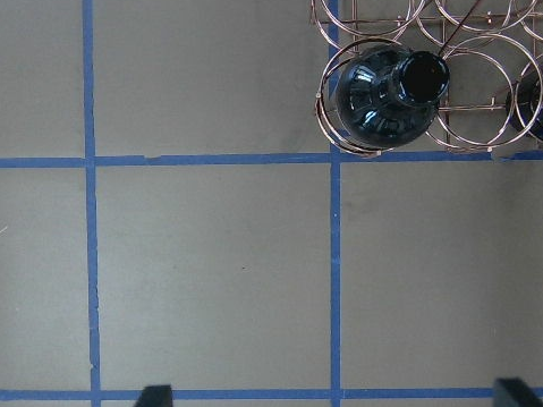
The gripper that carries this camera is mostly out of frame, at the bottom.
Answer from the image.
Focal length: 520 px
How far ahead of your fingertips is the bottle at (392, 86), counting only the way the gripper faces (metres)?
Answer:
Looks like 0.129 meters.
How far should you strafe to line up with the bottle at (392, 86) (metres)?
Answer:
I'd say 0.042 meters to the right.
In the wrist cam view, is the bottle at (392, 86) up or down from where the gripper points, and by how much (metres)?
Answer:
Around 0.108 meters up, I think.
